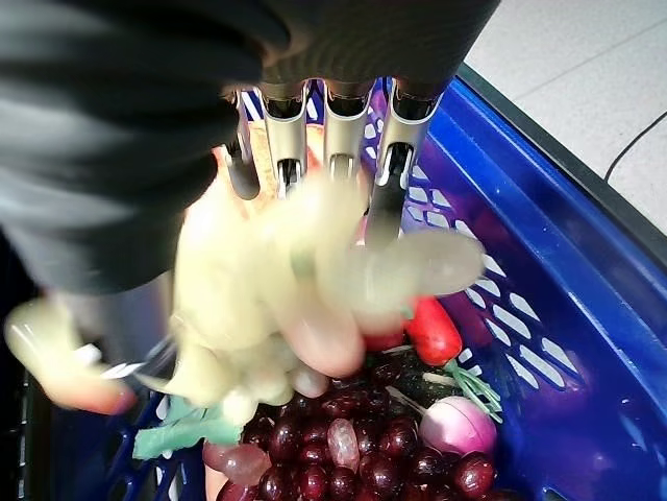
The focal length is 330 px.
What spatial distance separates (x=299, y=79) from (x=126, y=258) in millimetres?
56

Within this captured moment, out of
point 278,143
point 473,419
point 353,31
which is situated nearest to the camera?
point 353,31

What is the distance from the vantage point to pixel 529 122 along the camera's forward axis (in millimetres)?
182

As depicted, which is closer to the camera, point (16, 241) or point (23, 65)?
point (23, 65)

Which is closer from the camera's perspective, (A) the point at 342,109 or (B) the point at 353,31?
(B) the point at 353,31

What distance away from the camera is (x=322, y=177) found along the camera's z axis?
145 mm

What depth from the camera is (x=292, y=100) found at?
11.2 centimetres

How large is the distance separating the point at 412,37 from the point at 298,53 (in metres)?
0.022

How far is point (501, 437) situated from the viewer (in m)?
0.250

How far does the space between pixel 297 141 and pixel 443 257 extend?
8.5 cm

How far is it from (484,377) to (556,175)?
173mm

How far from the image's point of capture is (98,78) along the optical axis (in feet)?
0.142

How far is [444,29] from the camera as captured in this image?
63mm

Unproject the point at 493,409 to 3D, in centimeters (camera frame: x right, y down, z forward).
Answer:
(13.4, 11.0, 25.6)

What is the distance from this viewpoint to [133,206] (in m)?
0.060

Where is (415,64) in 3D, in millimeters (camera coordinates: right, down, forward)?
(21, -44, 72)

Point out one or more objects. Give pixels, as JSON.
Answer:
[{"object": "green grapes", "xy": [302, 281]}, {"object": "red pepper", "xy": [433, 328]}, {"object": "radish", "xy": [453, 429]}]

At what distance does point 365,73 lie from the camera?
0.075 meters
